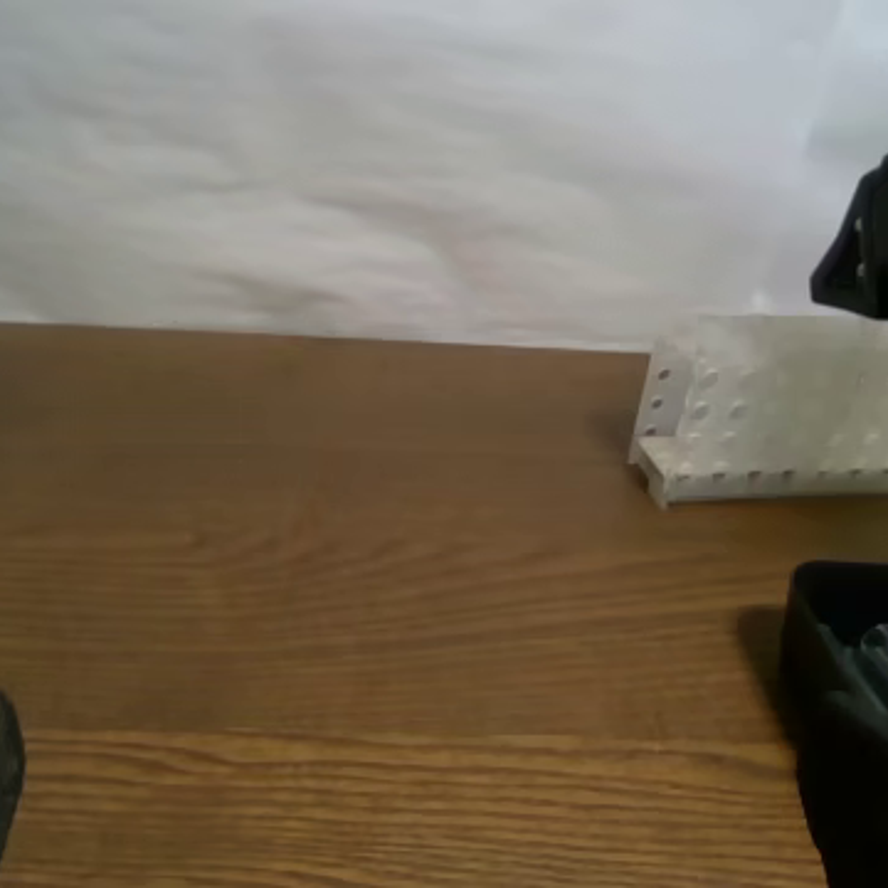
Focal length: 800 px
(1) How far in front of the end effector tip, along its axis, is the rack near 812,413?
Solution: ~341 mm
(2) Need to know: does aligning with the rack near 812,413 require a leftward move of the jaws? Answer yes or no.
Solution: No
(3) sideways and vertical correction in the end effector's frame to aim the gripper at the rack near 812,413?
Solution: Right 217 mm, then down 106 mm
